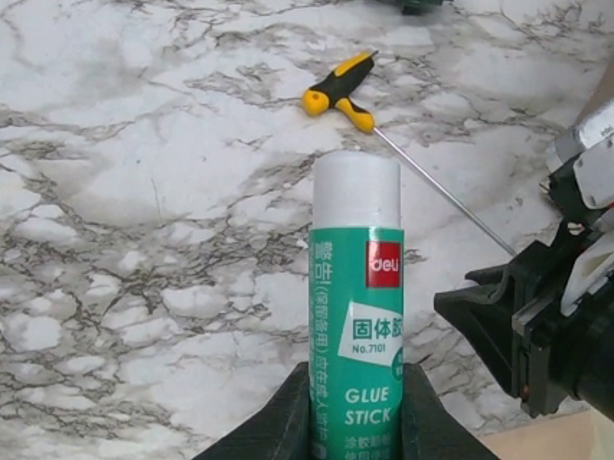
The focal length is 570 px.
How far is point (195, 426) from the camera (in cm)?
34.4
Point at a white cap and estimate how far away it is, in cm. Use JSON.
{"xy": [356, 183], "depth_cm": 10.8}
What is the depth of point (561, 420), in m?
0.410
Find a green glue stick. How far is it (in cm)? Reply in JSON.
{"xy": [356, 234], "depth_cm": 10.7}
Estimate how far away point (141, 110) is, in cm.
40.3
